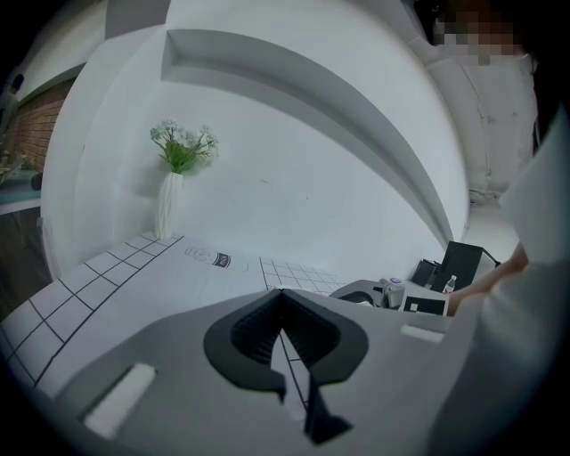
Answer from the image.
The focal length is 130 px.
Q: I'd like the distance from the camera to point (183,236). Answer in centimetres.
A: 42.8 cm
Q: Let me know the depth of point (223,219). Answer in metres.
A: 0.462 m
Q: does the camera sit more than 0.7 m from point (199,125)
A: no
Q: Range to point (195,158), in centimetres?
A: 34.6 cm
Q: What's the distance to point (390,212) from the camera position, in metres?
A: 0.706 m
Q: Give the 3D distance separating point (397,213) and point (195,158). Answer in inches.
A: 43.4 in
